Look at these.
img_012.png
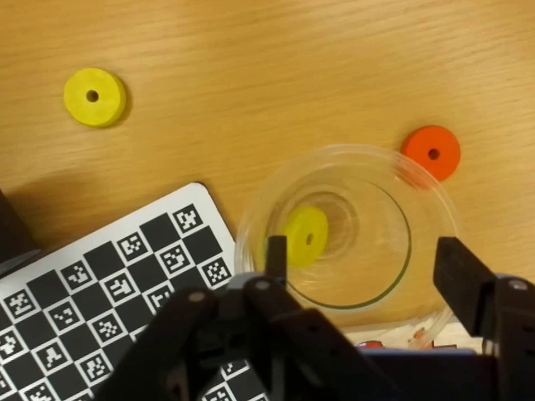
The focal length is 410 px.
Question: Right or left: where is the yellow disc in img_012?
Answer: left

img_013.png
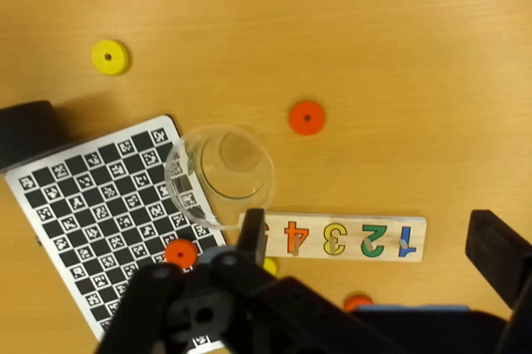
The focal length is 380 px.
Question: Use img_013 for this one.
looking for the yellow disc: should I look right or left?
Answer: left

